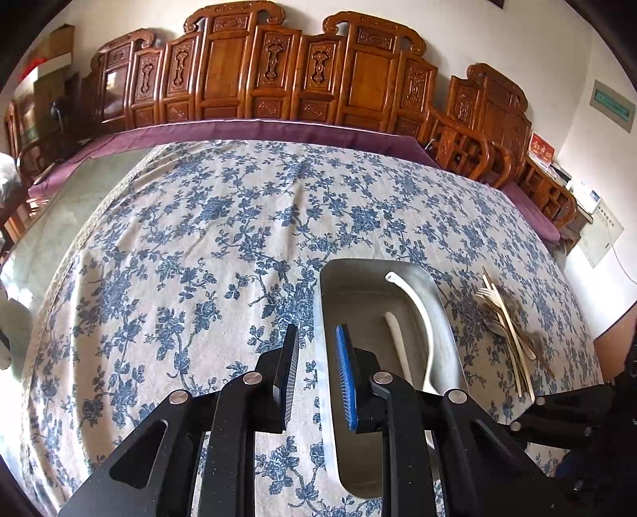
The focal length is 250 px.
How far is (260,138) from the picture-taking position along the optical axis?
79.5 centimetres

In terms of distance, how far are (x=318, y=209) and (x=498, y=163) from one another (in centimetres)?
85.7

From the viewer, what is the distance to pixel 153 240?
0.28m

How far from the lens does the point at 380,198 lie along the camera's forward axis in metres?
0.42

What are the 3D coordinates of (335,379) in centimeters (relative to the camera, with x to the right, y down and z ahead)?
(1.6, 9.9, 20.7)

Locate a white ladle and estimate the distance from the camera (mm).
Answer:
(427, 318), 235 mm

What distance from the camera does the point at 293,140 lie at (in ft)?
2.65

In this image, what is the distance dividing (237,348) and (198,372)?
0.150ft

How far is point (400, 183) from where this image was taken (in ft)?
1.55

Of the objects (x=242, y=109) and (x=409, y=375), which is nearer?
(x=409, y=375)

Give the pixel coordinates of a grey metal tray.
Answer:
[350, 267]

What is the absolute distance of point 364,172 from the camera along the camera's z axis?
0.47m

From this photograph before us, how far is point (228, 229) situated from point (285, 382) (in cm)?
27.6

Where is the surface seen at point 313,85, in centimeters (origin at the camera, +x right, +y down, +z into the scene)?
(-2.3, -86.5, 90.2)

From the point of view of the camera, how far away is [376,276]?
25.5 centimetres

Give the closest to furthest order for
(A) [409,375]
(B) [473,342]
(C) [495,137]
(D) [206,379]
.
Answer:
1. (D) [206,379]
2. (A) [409,375]
3. (B) [473,342]
4. (C) [495,137]

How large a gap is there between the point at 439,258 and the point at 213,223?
0.34 meters

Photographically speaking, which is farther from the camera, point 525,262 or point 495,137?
point 495,137

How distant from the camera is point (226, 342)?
217mm
